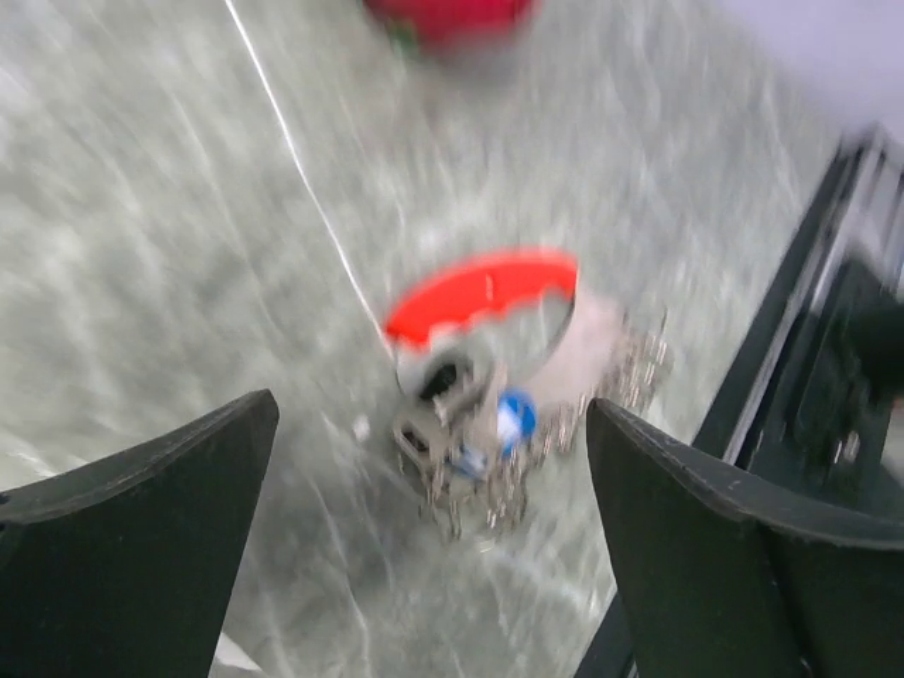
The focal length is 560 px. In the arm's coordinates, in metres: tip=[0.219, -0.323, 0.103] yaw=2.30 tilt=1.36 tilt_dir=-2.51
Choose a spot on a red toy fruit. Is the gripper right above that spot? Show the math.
Red toy fruit: at (454, 24)
Going straight down, the gripper lands at: (349, 471)
Gap right in the picture ≈ 0.018 m
Gap up in the picture ≈ 0.211 m
Picture right, in the arm's axes = (cos(yaw), sin(yaw)) = (cos(2.30), sin(2.30)) = (-0.666, 0.746)
Picture up, in the arm's axes = (-sin(yaw), cos(yaw)) = (-0.746, -0.666)
Move = gap right × picture right + gap up × picture up = 0.018 × (-0.666, 0.746) + 0.211 × (-0.746, -0.666) = (-0.169, -0.127) m
Target = tip + move = (0.219, -0.323) + (-0.169, -0.127) = (0.050, -0.450) m
Distance to move = √((-0.169)² + (-0.127)²) = 0.211 m
Lined up (within 0.02 m)? 0.211 ≥ 0.02, so no
